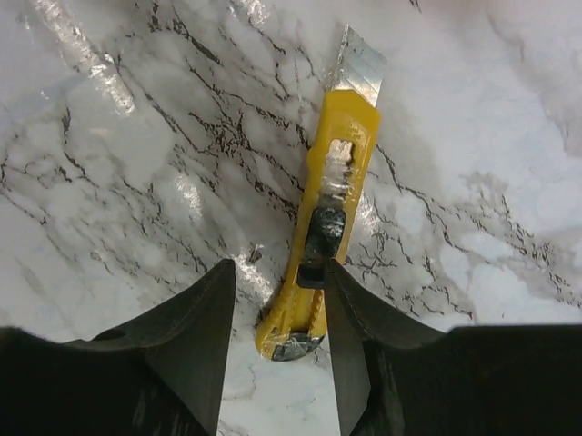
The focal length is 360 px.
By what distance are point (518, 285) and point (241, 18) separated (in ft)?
0.590

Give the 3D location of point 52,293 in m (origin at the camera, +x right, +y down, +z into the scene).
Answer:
(-0.111, 0.034, 0.162)

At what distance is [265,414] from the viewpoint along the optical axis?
0.671 feet

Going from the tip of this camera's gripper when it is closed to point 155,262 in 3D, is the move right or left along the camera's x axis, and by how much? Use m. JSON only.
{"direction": "left", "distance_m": 0.056}

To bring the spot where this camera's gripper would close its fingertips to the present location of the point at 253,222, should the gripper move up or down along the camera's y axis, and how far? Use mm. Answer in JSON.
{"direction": "up", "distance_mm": 18}

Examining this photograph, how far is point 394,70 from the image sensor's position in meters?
0.136

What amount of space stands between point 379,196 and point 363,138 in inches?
1.19

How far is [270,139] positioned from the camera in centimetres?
14.2

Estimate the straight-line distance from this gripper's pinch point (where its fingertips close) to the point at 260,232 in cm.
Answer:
1.9

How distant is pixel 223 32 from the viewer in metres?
0.126

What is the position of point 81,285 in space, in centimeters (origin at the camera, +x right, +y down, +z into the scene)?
(-9.7, 3.0, 16.2)

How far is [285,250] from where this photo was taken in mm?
163

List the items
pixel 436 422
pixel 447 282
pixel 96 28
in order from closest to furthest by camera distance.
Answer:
pixel 436 422
pixel 96 28
pixel 447 282

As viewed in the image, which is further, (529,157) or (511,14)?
(529,157)

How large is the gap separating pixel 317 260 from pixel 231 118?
0.069 m

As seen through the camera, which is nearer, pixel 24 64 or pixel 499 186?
pixel 24 64

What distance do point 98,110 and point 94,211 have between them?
0.137 feet

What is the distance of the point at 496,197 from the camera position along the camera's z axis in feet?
0.527

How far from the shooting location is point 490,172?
6.12 inches

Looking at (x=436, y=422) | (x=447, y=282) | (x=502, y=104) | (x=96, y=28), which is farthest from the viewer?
(x=447, y=282)

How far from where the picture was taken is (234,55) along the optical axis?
0.424 ft

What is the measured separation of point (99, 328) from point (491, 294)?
19.7 cm

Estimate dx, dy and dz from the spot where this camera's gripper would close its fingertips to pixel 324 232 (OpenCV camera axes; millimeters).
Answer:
(19, -14, 1)

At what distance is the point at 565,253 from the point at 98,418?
0.678 ft

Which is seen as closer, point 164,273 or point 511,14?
point 511,14

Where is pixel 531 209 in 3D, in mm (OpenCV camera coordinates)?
(111, -5, 165)

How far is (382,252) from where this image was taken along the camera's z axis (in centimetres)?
16.7
